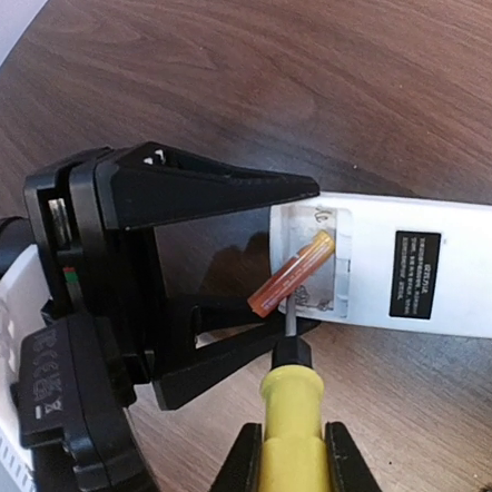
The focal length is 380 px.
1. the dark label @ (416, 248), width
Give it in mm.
16mm
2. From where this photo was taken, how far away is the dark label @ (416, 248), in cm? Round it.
13cm
